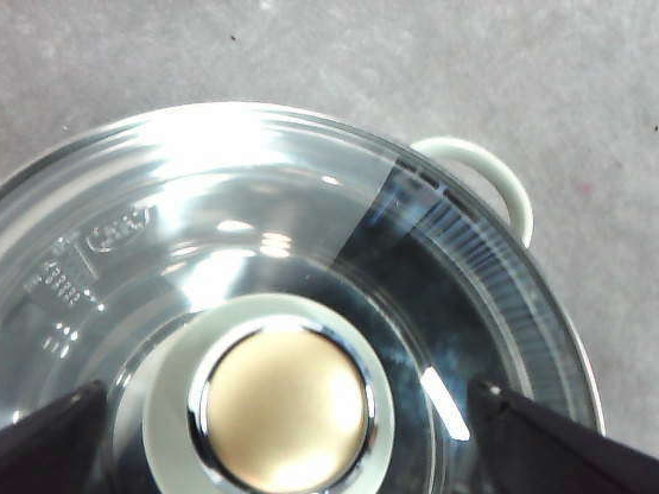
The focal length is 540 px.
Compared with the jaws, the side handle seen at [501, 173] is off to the right.
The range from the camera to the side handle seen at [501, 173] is 0.23 metres.
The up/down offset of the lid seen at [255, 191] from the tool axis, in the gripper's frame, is 0.03 metres up.
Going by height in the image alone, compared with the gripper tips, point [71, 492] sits lower.
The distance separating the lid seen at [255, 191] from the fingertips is 0.12 metres.
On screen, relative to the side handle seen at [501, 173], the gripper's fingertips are lower.
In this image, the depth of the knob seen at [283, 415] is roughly 0.13 metres.
